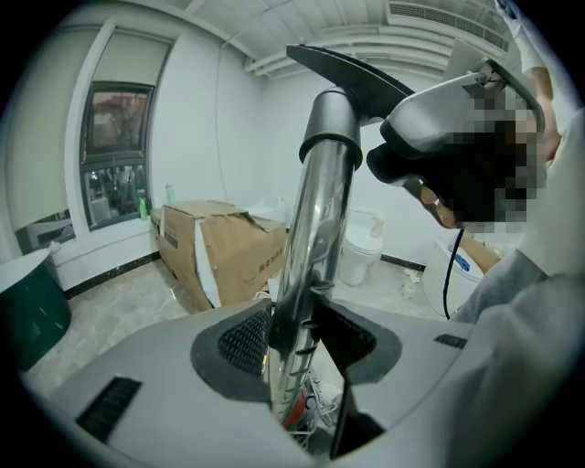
- What distance separates the torn cardboard box at (215, 246) from point (279, 255)? Give it in feet. Just the number.
= 2.1
- What distance separates point (409, 289) from point (421, 241)? Give it in feet. Just the number.
= 2.1
- What distance separates point (265, 194) from point (218, 200)? Give it in feet. Just the number.
= 2.3
- What distance separates point (415, 209) from point (207, 214)? Give it in feet. Just the number.
= 6.4
- Given the torn cardboard box at (215, 246) and point (279, 255), return the one farther from the camera.
= point (279, 255)
- Quick one: how much further out is point (421, 241) than point (409, 289)? Give it in feet. Just the number.
= 0.7
